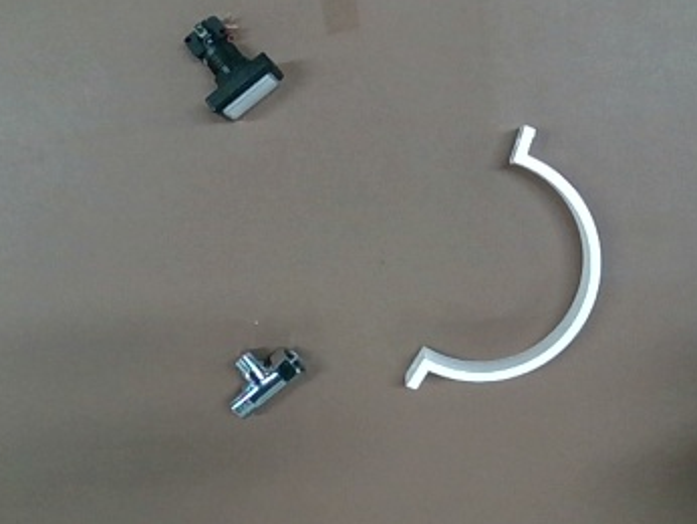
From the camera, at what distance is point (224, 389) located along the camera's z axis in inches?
22.22

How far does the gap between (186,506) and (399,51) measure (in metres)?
0.362

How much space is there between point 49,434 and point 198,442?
0.112 meters

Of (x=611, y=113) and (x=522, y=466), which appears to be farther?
(x=522, y=466)

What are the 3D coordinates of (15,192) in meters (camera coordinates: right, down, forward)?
(-0.236, -0.049, 0.556)

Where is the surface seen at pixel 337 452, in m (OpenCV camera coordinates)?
(-0.008, 0.138, 0.565)

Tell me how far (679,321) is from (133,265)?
0.386m

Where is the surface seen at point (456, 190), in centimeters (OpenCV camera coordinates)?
(7.4, -4.9, 53.7)

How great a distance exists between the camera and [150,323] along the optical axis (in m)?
0.561

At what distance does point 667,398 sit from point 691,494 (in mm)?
75

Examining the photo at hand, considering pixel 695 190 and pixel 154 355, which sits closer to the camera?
pixel 695 190

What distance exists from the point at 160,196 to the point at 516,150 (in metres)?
0.247

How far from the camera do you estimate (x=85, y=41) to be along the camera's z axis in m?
0.540

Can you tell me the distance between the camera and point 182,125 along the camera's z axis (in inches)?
21.38

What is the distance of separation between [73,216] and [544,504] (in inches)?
15.61

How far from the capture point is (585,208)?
51.8cm

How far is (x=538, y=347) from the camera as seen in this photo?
0.538m

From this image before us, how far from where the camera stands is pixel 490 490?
1.843 ft

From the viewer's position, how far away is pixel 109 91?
54.3cm

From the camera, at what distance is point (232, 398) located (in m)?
0.564

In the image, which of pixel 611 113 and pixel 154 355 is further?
pixel 154 355
